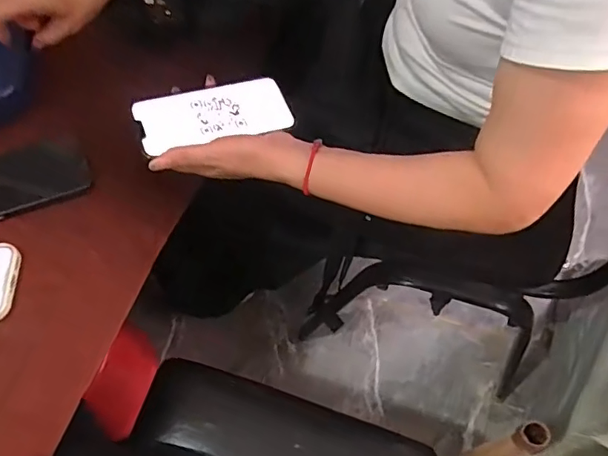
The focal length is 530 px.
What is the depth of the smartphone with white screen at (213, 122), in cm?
54.5
